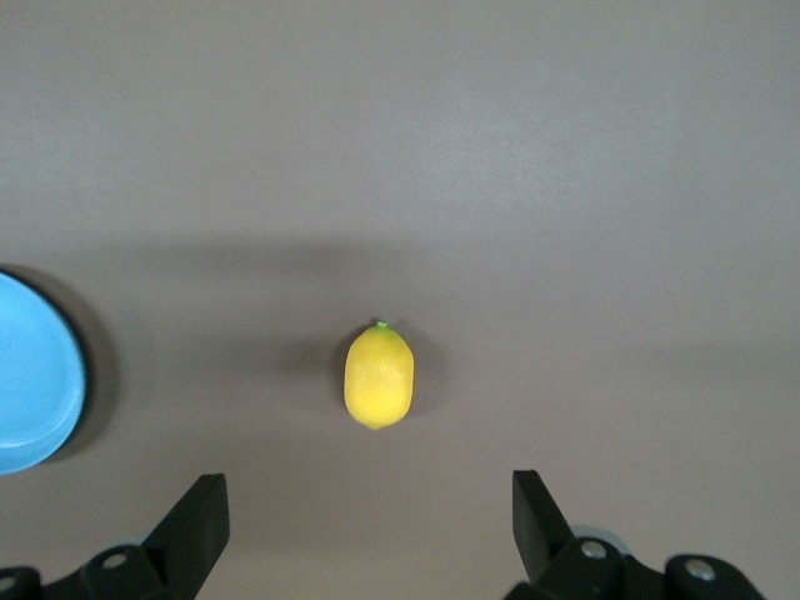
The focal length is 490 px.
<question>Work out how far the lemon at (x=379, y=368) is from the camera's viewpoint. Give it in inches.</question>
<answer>~15.6 inches</answer>
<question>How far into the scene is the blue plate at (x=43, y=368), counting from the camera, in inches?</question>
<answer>~17.6 inches</answer>
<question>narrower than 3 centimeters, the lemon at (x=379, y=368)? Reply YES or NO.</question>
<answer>NO</answer>
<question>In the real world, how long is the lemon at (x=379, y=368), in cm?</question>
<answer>~9.0 centimeters</answer>
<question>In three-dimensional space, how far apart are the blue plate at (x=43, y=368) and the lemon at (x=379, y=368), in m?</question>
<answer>~0.321 meters</answer>
